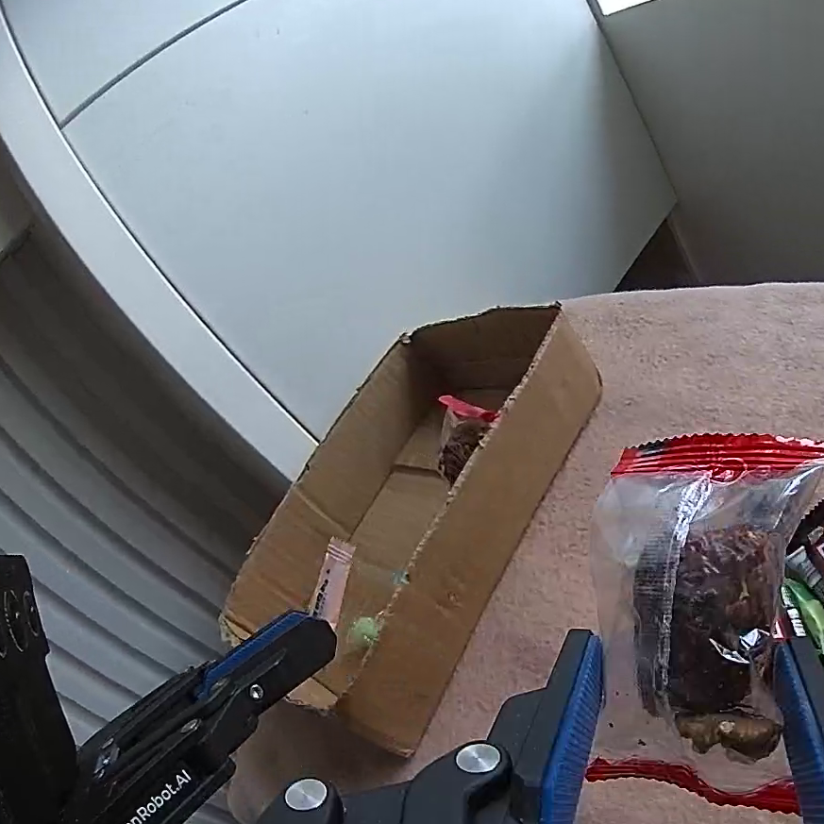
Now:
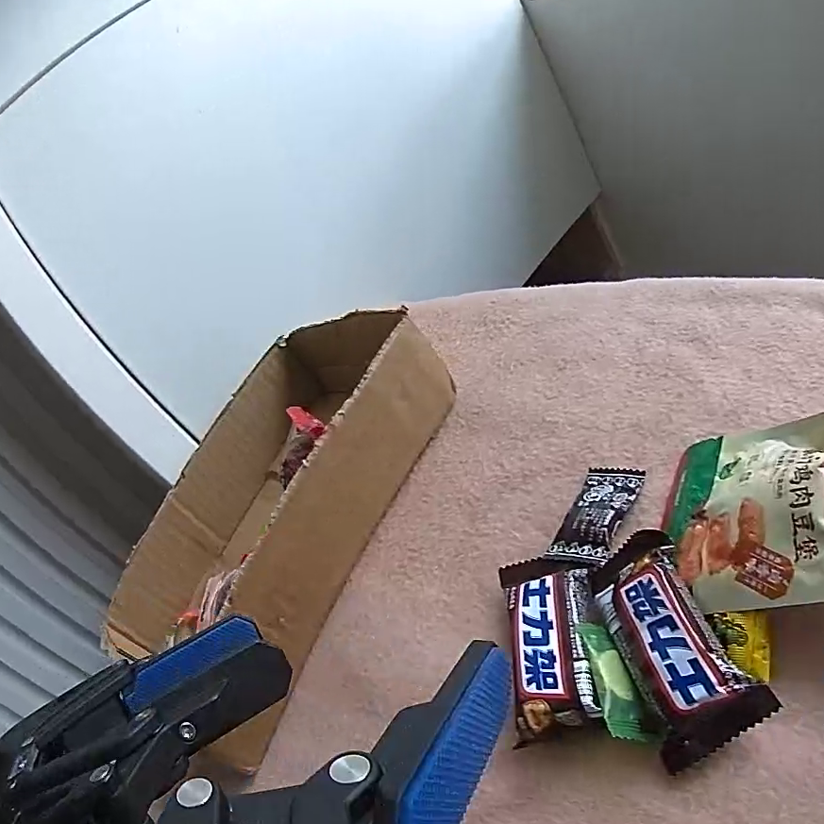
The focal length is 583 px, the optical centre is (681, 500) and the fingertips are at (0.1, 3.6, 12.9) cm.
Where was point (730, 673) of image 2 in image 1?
out of view
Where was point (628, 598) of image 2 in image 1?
out of view
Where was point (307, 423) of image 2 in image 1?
[470, 410]
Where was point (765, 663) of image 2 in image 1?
out of view
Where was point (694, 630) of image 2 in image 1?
out of view
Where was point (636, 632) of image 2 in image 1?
out of view
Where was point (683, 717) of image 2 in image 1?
out of view
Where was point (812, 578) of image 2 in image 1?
out of view
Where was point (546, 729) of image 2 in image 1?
[764, 671]
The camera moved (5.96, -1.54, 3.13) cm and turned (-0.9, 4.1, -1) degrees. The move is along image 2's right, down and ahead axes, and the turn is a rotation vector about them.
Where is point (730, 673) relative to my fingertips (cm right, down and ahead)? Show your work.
Same point in image 1: out of view, so can't triangulate
Depth by eye ≈ 17.0 cm
Right of the camera ≈ 1.5 cm
Down from the camera ≈ 5.2 cm
From the fingertips = (right, down, depth) - fingertips = (1.5, 5.2, 17.0) - (0.1, 3.6, 12.9) = (1.4, 1.6, 4.1) cm
Would closing now pinch that exact spot? no
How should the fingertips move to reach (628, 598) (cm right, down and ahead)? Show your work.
Same point in image 1: out of view, so can't triangulate
Depth by eye ≈ 19.9 cm
Right of the camera = (x - centre x) × depth / focal length = (628 - 681) × 19.9 / 583 = -1.8 cm
Down from the camera = (y - centre y) × depth / focal length = (598 - 500) × 19.9 / 583 = 3.3 cm
From the fingertips = (right, down, depth) - fingertips = (-1.8, 3.3, 19.9) - (0.1, 3.6, 12.9) = (-1.9, -0.3, 7.0) cm
Would closing now pinch that exact spot? no
